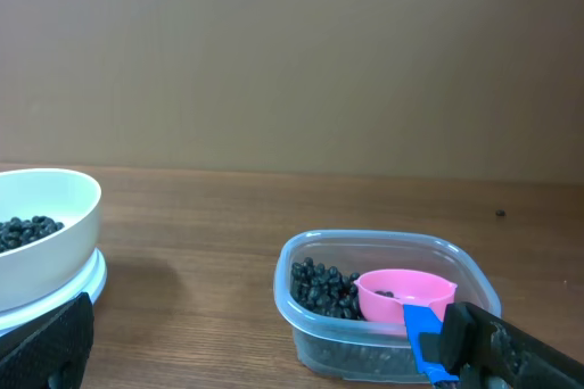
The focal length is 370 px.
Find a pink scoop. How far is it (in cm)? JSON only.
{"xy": [419, 288], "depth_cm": 31.7}
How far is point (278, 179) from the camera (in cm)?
61.7
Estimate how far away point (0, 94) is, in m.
0.619
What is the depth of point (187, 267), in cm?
40.5
